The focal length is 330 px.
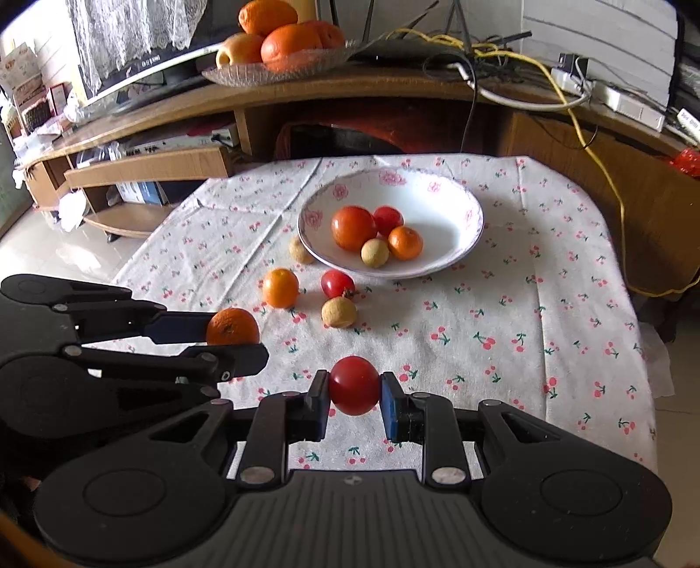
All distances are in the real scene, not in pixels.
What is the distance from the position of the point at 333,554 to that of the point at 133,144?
0.80 m

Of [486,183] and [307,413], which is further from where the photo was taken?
[486,183]

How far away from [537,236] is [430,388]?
0.22m

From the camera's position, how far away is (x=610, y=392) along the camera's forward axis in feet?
0.63

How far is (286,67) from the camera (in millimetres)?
340

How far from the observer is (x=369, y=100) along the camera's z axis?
496mm

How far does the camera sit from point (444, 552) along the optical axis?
37mm

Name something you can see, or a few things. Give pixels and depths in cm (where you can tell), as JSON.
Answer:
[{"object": "yellow cord", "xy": [578, 127]}, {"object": "small red tomato", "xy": [353, 385], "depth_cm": 13.5}, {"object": "wooden shelf", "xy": [394, 92], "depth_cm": 36.4}]

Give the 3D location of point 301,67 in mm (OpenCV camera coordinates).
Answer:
(-68, -315, 346)

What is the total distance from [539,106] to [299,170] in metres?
0.35

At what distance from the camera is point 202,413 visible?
0.261 ft

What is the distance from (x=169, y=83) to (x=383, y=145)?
71.6 cm

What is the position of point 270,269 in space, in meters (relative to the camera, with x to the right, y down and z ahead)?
(-0.084, -0.035, 0.325)

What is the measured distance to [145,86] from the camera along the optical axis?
746 mm

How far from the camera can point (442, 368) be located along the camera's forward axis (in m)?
0.23

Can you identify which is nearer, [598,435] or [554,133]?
[598,435]

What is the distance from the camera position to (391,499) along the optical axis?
0.05m

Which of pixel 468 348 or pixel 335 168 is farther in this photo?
pixel 335 168
